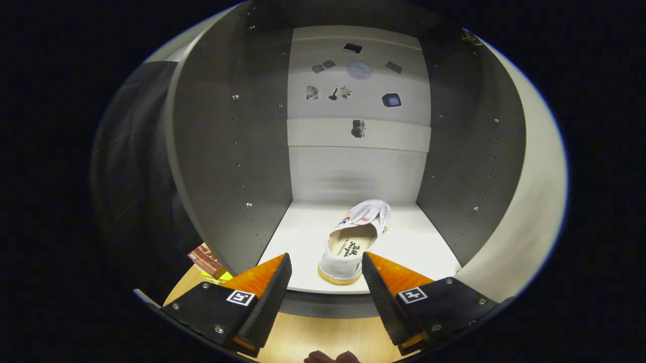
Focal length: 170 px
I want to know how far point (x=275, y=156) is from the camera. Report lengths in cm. 30.7
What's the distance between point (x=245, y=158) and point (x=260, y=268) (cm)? 16.4
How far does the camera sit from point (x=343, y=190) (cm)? 41.8
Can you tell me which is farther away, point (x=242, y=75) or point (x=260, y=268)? point (x=242, y=75)
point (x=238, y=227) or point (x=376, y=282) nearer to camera point (x=376, y=282)
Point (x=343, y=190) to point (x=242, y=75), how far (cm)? 36.0
